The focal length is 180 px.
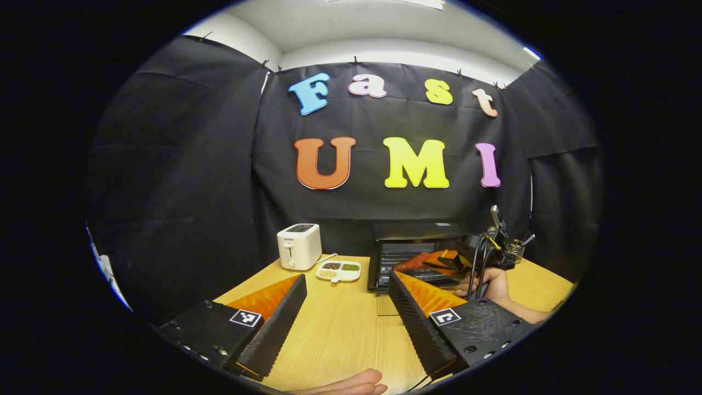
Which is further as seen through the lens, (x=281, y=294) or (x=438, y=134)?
(x=438, y=134)

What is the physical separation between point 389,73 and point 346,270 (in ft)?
3.938

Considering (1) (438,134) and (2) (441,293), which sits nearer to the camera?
(2) (441,293)

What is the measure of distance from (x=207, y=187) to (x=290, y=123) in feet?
1.801

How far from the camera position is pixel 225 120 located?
573 mm

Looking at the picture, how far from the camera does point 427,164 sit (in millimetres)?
789

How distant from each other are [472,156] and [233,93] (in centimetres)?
130.3

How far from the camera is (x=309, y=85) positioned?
791 millimetres

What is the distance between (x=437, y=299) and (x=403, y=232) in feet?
1.273

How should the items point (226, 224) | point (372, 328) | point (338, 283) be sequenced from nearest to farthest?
point (372, 328) → point (338, 283) → point (226, 224)

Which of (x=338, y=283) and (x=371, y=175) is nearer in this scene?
(x=338, y=283)

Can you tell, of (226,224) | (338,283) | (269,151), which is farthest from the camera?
(269,151)

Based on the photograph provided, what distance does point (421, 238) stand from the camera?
40.1cm

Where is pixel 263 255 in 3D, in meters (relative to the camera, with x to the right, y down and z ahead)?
(-0.468, 0.341, 0.837)

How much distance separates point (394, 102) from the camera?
2.593 feet

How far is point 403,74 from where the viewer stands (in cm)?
77.7

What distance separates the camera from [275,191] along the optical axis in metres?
0.811

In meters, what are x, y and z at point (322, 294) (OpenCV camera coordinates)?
(-0.075, 0.299, 0.423)

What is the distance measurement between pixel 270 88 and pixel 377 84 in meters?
0.628

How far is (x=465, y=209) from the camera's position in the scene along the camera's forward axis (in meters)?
0.750

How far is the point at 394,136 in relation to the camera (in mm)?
800

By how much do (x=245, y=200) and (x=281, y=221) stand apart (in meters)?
0.222

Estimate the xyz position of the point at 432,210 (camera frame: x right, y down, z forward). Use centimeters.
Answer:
(40.1, 5.4, 76.9)
